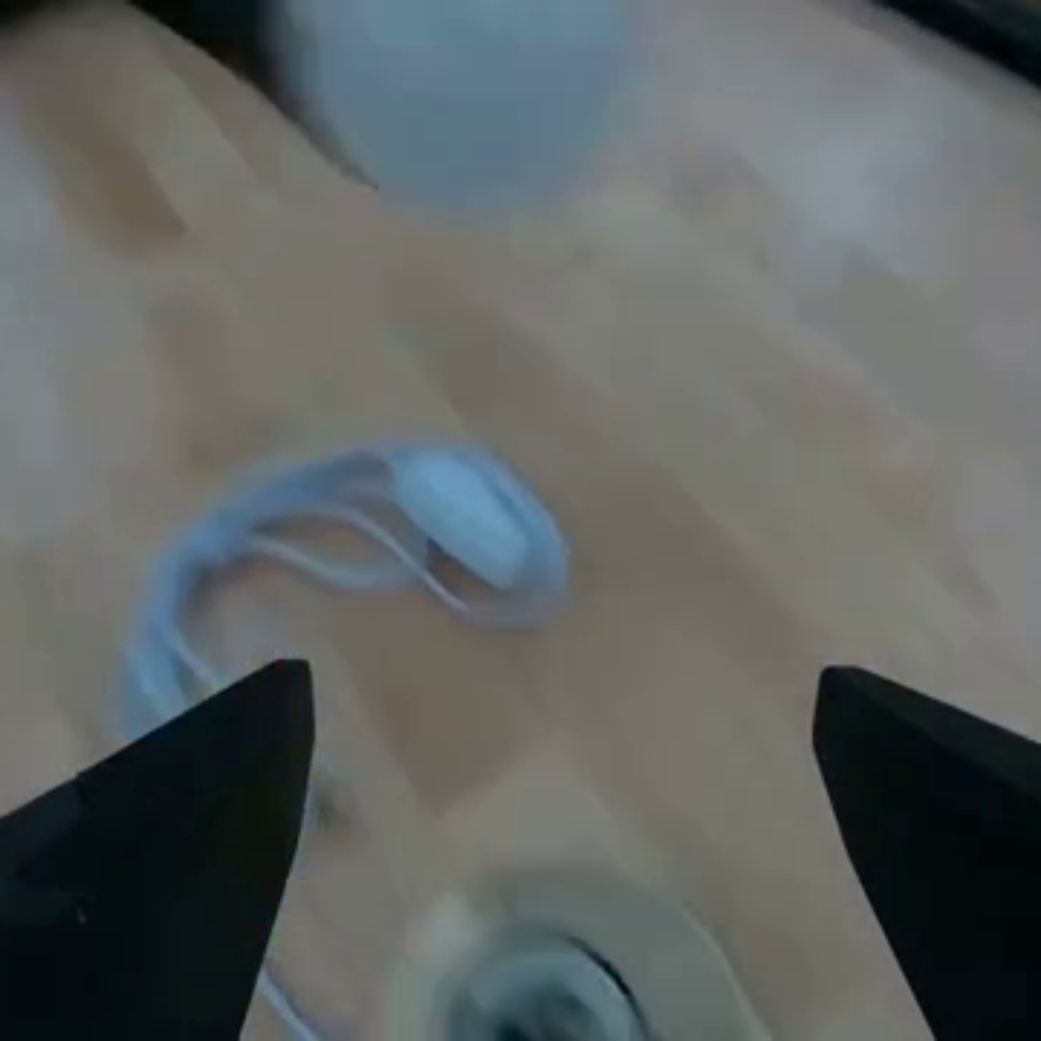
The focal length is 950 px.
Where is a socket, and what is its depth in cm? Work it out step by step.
Position in the image: (542, 970)
Endpoints: (400, 952), (721, 952)
Span in the image = 721 − 400 = 321 px
True span ≈ 8.7 cm
Depth = focal length × true span ÷ span in the image = 950 × 8.7 ÷ 321 = 25.7 cm
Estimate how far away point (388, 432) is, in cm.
35.6
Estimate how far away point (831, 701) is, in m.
0.103
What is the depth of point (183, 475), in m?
0.359
